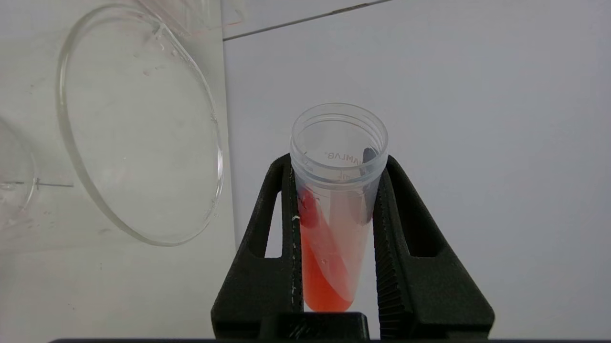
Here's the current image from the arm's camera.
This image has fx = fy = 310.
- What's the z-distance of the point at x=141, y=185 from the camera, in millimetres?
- The depth of the point at x=141, y=185 is 219 mm.
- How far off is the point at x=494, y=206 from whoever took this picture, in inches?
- In camera coordinates, the point at x=494, y=206 has a depth of 12.7 in.
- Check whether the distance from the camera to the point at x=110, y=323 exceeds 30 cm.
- no
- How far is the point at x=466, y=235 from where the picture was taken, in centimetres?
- The range from the camera to the point at x=466, y=235 is 32.5 cm.
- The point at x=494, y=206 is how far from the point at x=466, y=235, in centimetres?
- Taking depth into account, the point at x=466, y=235 and the point at x=494, y=206 are 4.3 cm apart.
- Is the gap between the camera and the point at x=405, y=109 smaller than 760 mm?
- yes
